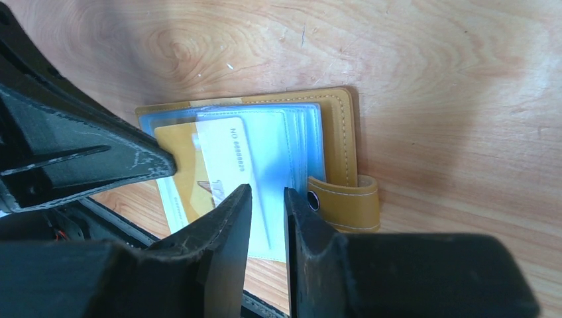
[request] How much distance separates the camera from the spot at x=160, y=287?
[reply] About 4.9 centimetres
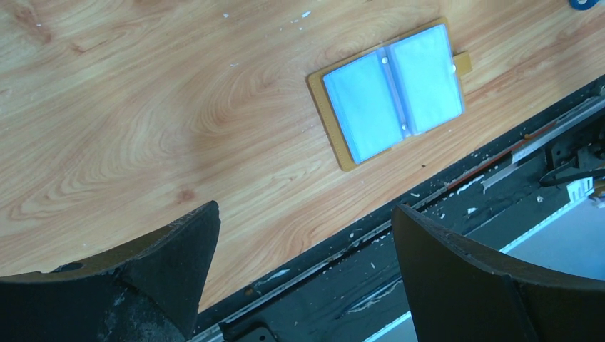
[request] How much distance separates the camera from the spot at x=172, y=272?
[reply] About 9.7 centimetres
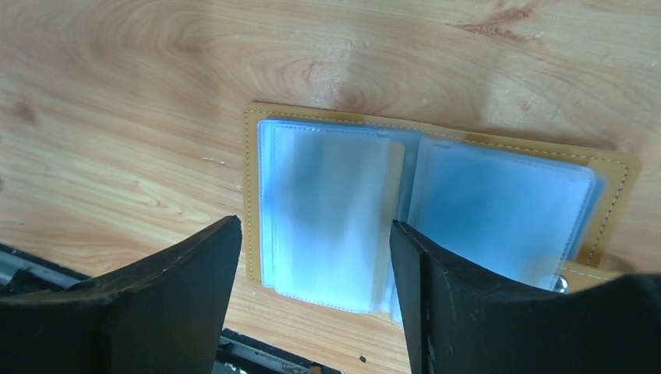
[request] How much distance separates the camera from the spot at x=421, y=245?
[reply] About 10.7 centimetres
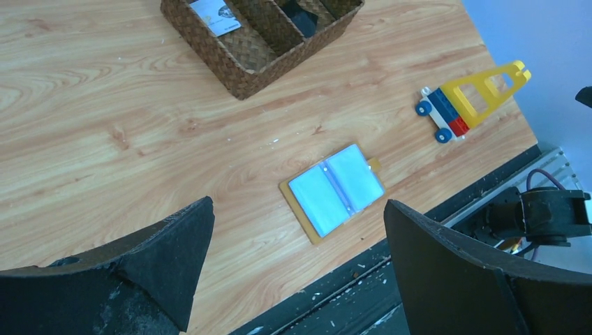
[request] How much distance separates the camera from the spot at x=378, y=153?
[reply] About 51.9 centimetres
